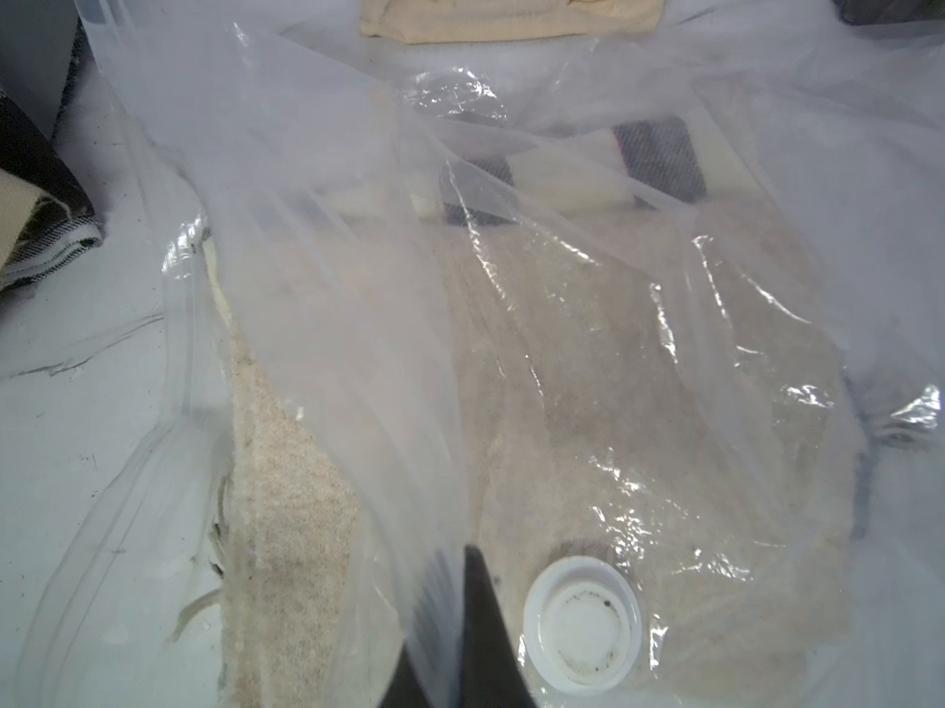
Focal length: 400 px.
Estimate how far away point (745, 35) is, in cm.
29.9
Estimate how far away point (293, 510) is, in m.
0.204
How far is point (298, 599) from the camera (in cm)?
19.9
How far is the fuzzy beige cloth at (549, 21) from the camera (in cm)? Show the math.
True size ≈ 23.0 cm
Edges: (360, 21), (658, 21)
Size in pixels = 658 − 360 = 298 px
Depth = focal length × true size ÷ size in pixels = 400 × 23.0 ÷ 298 = 30.9 cm
